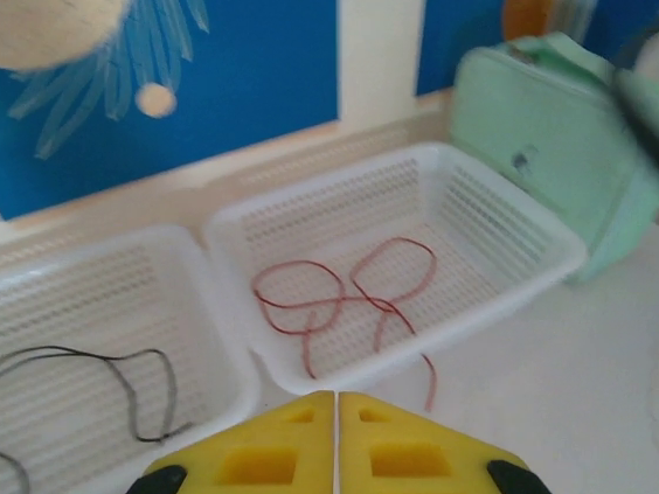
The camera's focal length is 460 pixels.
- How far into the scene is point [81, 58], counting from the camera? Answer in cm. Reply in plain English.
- In camera coordinates, point [81, 58] has a depth of 43.1cm.
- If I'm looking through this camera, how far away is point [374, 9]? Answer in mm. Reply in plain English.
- From where the picture was taken, point [374, 9] is about 553mm away.
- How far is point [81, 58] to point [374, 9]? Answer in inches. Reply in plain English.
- The straight-line distance between point [81, 58] and point [374, 9] is 13.1in.
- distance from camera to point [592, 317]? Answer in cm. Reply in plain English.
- Point [592, 317] appears at a camera distance of 53.0cm.
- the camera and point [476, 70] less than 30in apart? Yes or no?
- yes
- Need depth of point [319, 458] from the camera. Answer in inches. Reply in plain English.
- The range from the camera to point [319, 458] is 2.6in.
